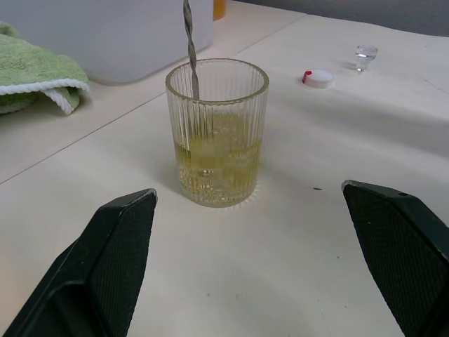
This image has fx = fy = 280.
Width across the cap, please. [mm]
Looks like 39 mm.
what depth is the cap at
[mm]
Looks like 372 mm.
